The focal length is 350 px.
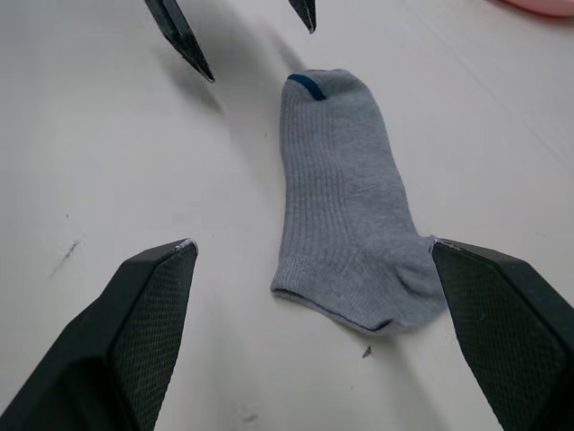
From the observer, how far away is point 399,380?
15.5 centimetres

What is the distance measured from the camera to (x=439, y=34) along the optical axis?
347mm

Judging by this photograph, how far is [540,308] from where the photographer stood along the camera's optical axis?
62 mm

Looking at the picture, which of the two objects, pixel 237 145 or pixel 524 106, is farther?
pixel 524 106

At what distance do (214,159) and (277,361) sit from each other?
118mm

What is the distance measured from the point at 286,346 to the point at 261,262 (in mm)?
42

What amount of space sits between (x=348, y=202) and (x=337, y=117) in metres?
0.070

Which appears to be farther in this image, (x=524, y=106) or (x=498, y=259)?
(x=524, y=106)

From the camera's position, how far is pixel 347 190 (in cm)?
20.7

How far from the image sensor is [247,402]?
0.136 metres

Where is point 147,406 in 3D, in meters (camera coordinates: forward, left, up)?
(0.067, 0.027, -0.037)

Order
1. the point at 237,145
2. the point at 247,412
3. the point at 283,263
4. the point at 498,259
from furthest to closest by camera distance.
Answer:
the point at 237,145 > the point at 283,263 > the point at 247,412 > the point at 498,259

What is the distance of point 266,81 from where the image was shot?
252mm

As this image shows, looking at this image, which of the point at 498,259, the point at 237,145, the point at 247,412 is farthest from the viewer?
the point at 237,145

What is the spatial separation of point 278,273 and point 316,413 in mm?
61

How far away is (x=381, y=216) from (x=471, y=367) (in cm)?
12.4

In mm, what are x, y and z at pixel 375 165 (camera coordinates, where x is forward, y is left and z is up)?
(219, -56, 30)

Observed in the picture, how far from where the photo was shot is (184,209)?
0.184m

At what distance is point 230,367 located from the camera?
0.141 metres

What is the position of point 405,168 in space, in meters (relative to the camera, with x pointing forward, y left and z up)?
(0.227, -0.078, 0.030)

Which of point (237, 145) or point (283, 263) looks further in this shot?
point (237, 145)

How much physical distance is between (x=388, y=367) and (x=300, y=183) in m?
0.107

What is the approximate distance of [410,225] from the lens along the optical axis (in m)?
0.199
